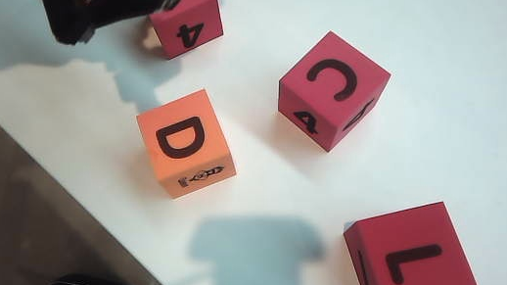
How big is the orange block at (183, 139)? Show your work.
Physical size ≈ 6.5 cm
Opposite edges: (169, 103), (202, 187)
Size in the image = √((202 - 169)² + (187 - 103)²) = 90 px
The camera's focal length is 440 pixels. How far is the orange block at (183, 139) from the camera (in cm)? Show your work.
Depth = focal length · physical size / size in the image = 440 · 6.5 / 90 = 31.8 cm
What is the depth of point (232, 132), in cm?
34.2
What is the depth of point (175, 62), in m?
0.37
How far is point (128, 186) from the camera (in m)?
0.34
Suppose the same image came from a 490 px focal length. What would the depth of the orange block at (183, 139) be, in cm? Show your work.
Depth = focal length · physical size / size in the image = 490 · 6.5 / 90 = 35.4 cm
